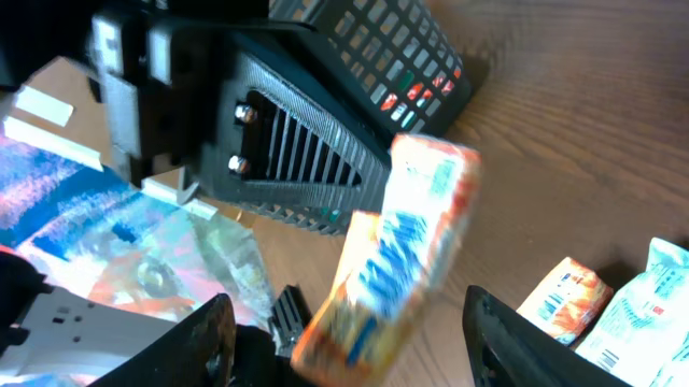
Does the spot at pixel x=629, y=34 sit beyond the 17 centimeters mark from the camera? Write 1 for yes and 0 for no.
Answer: 1
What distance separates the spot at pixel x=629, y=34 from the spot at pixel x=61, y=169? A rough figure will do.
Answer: Best guess: 121 centimeters.
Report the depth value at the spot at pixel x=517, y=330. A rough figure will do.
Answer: Its depth is about 7 centimeters.
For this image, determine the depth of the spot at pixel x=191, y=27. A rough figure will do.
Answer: Approximately 11 centimeters.
